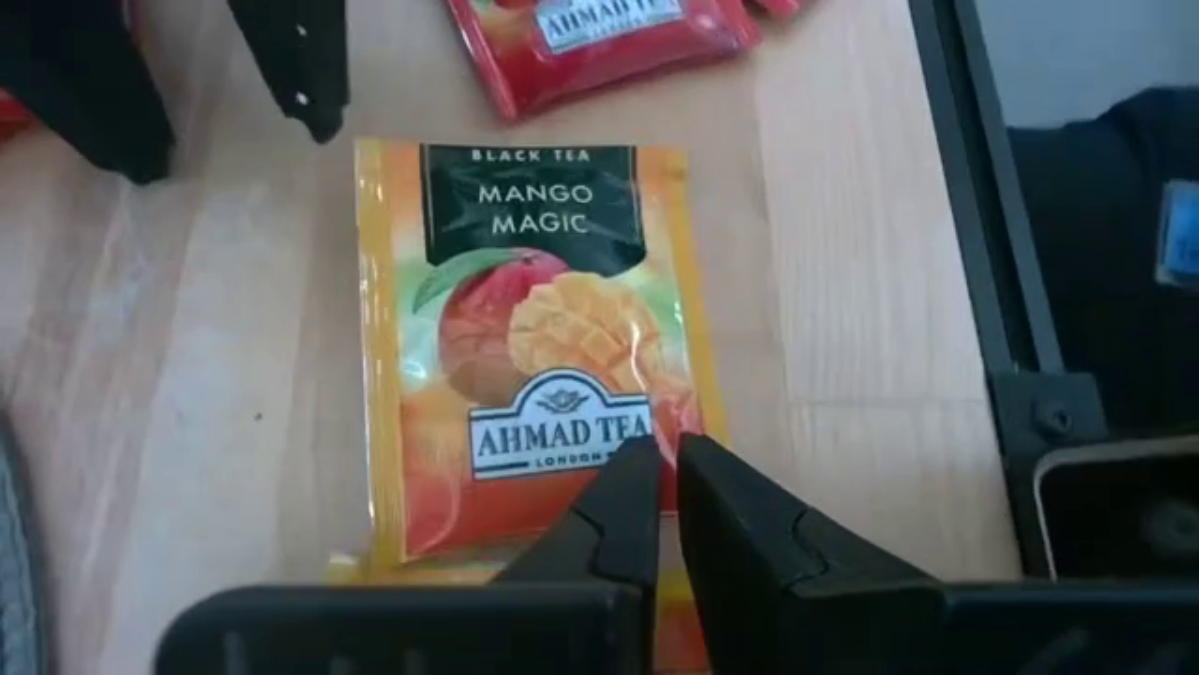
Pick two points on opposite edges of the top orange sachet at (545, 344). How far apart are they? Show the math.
True size ≈ 5.7 cm
Opposite edges: (366, 352), (705, 337)
Size in pixels = √((705 − 366)² + (352 − 337)²) = 339 px
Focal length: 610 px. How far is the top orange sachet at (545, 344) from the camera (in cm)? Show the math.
Distance from the camera = focal length × true size / size in pixels = 610 × 5.7 / 339 = 10.3 cm
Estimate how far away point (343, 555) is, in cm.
9.6
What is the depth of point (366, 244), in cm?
9.9
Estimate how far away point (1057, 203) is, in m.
0.131
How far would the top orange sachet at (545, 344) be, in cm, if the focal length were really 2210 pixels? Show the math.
Distance from the camera = focal length × true size / size in pixels = 2210 × 5.7 / 339 = 37.2 cm
